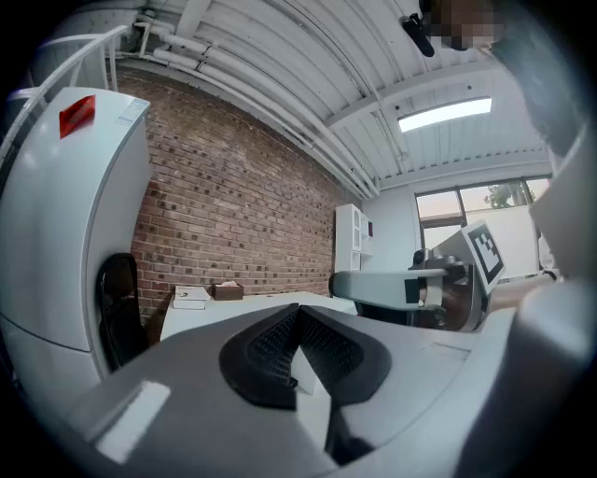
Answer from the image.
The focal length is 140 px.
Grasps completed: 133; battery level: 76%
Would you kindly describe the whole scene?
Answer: This is a fisheye view of an indoor room with a brick wall, a white corrugated ceiling with pipes, and windows on the right. A dark gripper is in the foreground, with a white surface beyond it and a tall, pale unit on the left. Some equipment bearing a black and white square-patterned marker stands on the right.
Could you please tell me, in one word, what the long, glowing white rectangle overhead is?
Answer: Light
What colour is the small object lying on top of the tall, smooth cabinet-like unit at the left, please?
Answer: The small object on top of it is red.
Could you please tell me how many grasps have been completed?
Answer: So far, 133 grasps have been completed.
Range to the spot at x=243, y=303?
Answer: 0.88 m.
